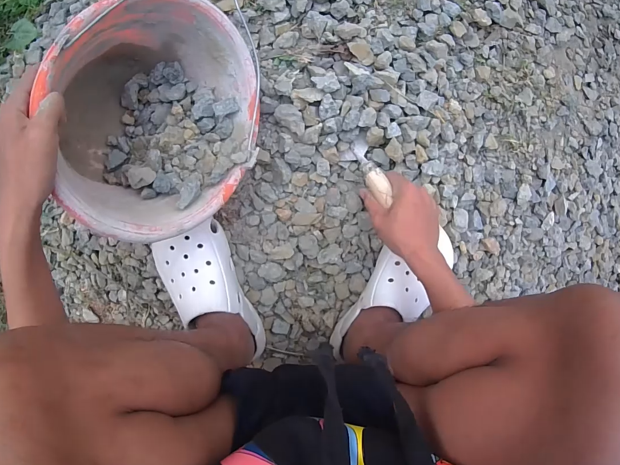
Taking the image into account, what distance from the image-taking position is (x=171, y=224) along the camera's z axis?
1.081 feet

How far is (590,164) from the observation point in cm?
48.3

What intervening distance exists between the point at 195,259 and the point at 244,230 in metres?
0.09

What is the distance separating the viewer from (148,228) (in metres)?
0.31

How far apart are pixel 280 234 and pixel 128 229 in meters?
0.26

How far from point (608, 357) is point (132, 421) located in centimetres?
23.0

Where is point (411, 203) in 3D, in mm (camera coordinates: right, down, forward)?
(125, -36, 423)

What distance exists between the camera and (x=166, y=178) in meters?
0.37

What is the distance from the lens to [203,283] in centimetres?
44.9

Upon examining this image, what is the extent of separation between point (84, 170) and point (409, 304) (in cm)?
47.4

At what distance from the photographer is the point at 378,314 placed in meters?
0.46

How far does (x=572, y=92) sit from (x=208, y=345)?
27.77 inches

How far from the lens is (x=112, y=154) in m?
0.39

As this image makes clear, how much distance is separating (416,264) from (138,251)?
404mm

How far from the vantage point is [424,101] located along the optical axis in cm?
45.5

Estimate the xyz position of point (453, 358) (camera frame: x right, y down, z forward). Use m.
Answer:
(0.087, 0.077, 0.193)

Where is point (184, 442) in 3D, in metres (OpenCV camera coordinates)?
(-0.071, 0.113, 0.158)

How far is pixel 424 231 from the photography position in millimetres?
416
